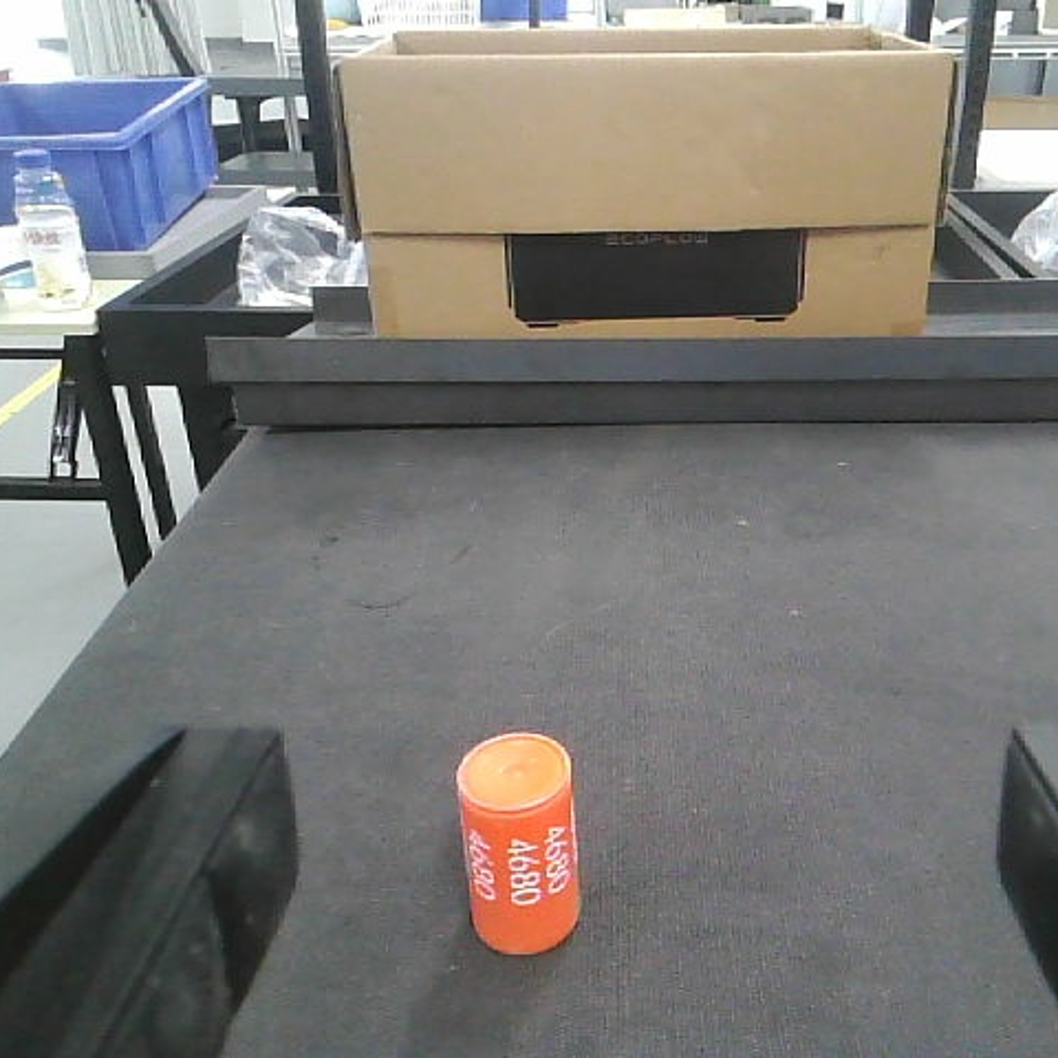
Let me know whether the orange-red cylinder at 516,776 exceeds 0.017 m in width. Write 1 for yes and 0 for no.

1

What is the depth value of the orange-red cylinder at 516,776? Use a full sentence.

The orange-red cylinder at 516,776 has a depth from the camera of 42.1 cm.

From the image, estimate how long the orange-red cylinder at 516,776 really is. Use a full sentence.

The physical length of the orange-red cylinder at 516,776 comes to roughly 8.6 cm.

